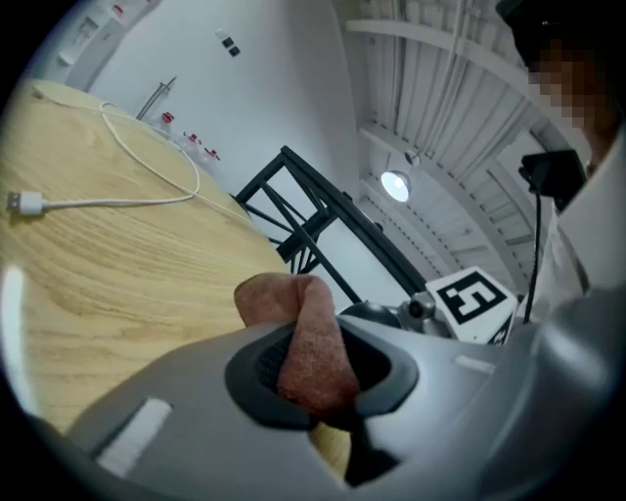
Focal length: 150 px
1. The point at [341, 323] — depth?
0.09 metres
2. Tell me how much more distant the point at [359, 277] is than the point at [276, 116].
2.28 metres
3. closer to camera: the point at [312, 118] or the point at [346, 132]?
The point at [312, 118]
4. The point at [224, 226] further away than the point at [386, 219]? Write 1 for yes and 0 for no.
0
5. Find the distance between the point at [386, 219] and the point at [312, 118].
3.61 metres
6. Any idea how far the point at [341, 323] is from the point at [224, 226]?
0.21 metres
